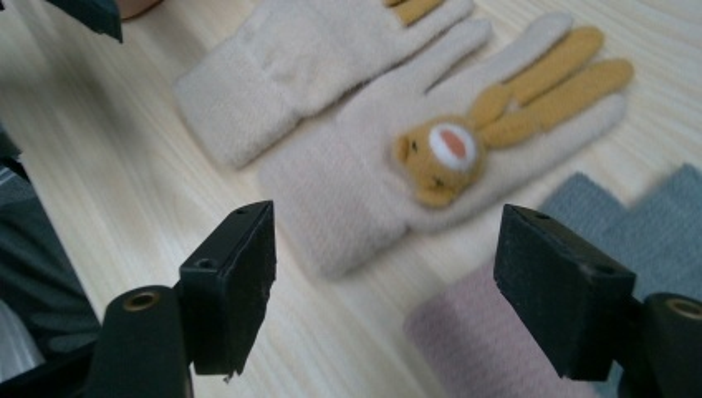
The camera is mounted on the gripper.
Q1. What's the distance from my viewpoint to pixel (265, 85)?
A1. 20.7 cm.

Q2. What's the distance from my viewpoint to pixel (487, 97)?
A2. 18.7 cm.

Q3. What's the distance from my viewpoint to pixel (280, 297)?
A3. 18.1 cm.

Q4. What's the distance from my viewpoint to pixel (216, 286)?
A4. 6.5 cm.

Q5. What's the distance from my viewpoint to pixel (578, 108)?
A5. 18.4 cm.

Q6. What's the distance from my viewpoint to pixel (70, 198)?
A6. 22.1 cm.

